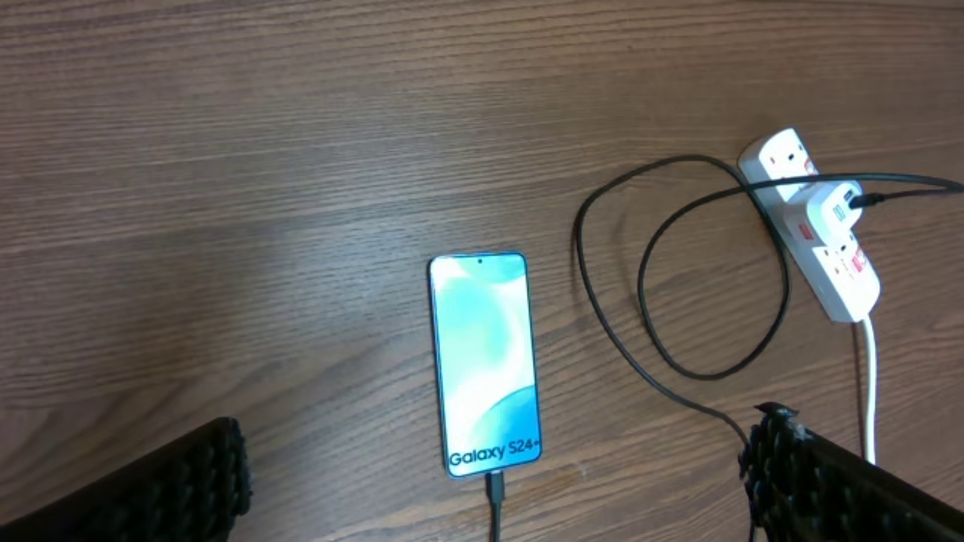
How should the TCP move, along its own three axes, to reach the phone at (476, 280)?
left 0.2 inches / down 3.6 inches / forward 9.8 inches
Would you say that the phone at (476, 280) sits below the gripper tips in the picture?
no
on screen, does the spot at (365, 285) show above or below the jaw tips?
above
